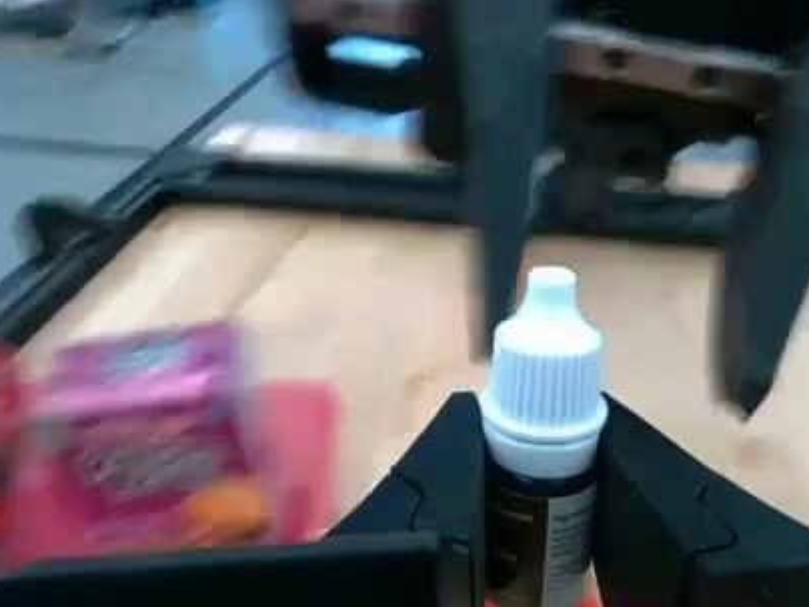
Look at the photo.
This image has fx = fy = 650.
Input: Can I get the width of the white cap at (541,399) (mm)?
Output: The estimated width of the white cap at (541,399) is 15mm.
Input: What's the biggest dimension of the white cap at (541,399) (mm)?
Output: At full length, the white cap at (541,399) measures close to 28mm.
